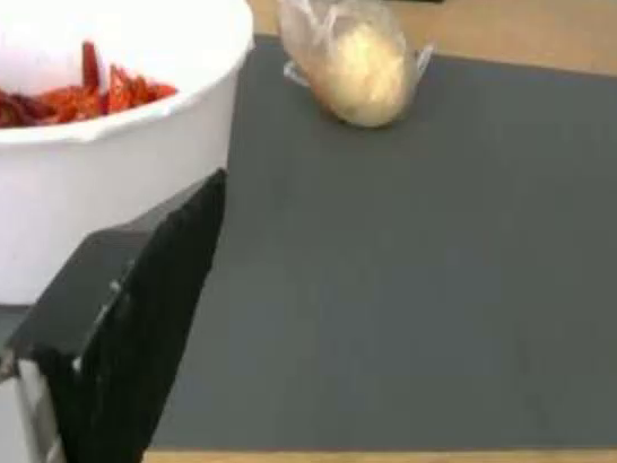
> Could you estimate how far the spot at (277, 396) is from the camera in m?
0.287 m from the camera.
> I wonder if the spot at (262, 401) is further away from the camera than the knotted bag @ (354, 51).
no
> I'd like to know which is nearer the camera: the spot at (381, 258) or the spot at (78, 156).
The spot at (78, 156) is nearer.
> Roughly how much farther back than the spot at (311, 180) is the spot at (573, 80) in m?
Roughly 0.156 m farther from the camera.
> Between the knotted bag @ (354, 51) and the spot at (277, 396), what's the distance in m?
Close to 0.231 m.
> What depth does the camera see the spot at (97, 72) at in m?
It's about 0.440 m away.
> how far between the spot at (573, 80) and the spot at (97, 72)
Answer in m.
~0.467 m
